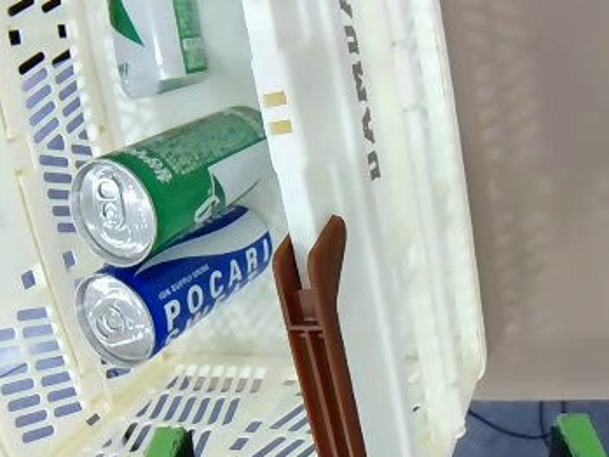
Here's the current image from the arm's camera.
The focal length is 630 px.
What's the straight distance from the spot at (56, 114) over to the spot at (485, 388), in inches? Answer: I get 13.0 in.
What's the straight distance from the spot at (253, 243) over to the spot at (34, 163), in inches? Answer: I get 5.8 in.
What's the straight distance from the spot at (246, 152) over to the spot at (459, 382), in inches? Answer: I get 6.6 in.
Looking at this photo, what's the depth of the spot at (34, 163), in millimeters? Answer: Roughly 372 mm from the viewpoint.
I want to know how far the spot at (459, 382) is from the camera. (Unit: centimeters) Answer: 31.4 cm.
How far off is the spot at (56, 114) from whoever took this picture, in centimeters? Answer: About 39.1 cm.
